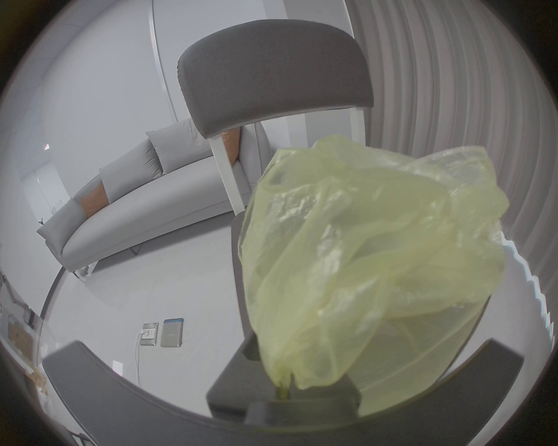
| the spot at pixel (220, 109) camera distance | 20 centimeters |
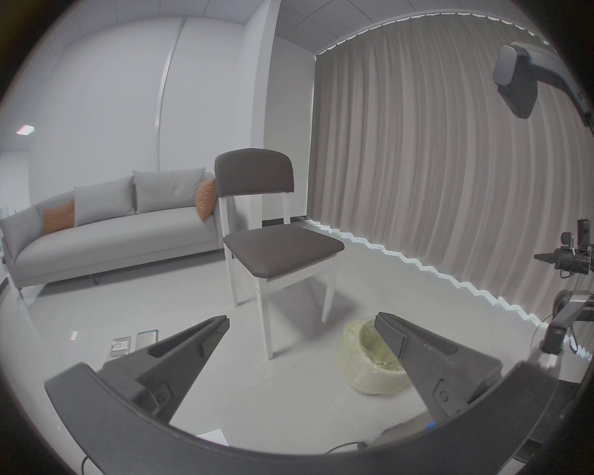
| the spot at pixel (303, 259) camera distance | 48 centimeters |
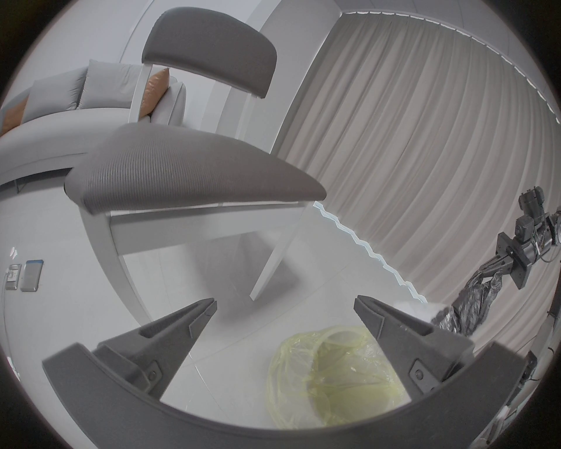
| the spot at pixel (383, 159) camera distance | 113 centimeters |
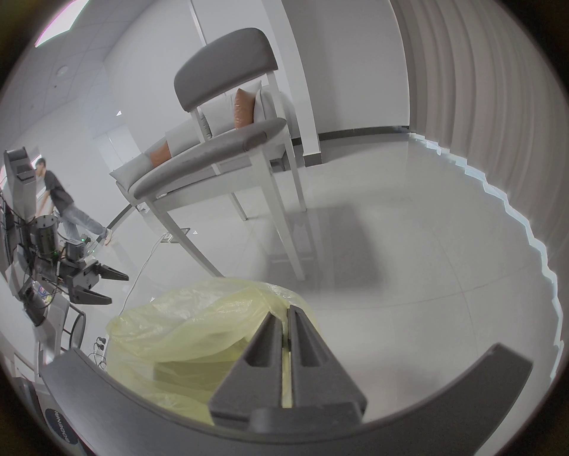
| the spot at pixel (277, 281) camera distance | 51 centimeters |
